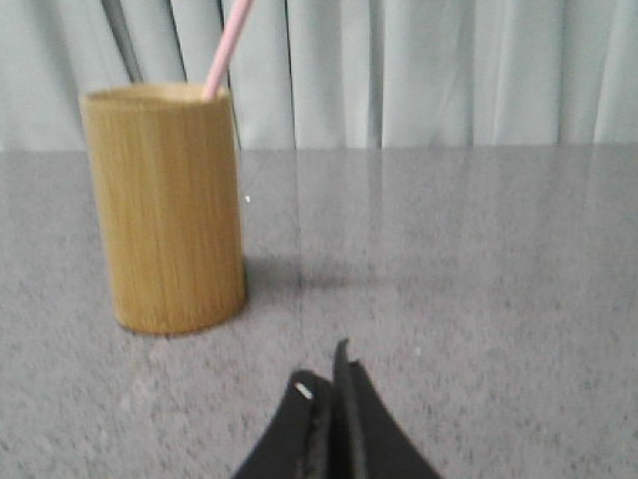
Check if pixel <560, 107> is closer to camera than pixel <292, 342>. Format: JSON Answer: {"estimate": false}
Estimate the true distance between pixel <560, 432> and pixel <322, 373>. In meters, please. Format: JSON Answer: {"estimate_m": 0.114}
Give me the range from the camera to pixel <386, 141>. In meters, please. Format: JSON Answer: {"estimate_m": 0.759}
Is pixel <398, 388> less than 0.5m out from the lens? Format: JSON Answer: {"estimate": true}
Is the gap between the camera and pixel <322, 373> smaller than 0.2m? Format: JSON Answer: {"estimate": false}
